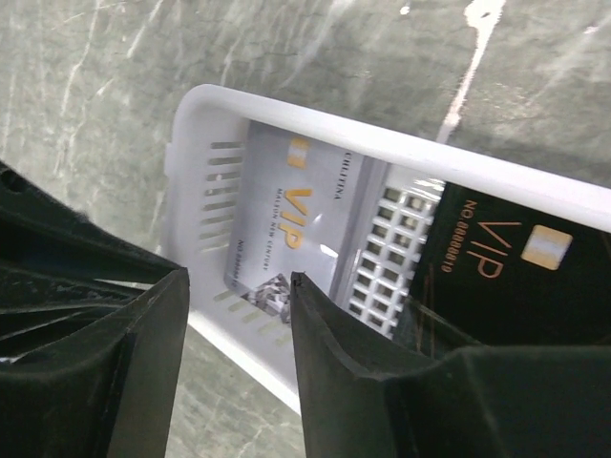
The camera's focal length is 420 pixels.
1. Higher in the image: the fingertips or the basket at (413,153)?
In the image, the basket at (413,153) appears higher than the fingertips.
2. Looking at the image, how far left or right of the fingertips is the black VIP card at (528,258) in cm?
Relative to the jaws, the side-to-side position of the black VIP card at (528,258) is 9.1 cm to the right.
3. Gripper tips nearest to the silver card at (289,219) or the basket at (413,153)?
Between the silver card at (289,219) and the basket at (413,153), the closer to the fingers is the silver card.
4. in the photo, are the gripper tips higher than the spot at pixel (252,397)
Yes.
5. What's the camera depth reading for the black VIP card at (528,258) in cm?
The z-distance from the camera to the black VIP card at (528,258) is 12.7 cm.
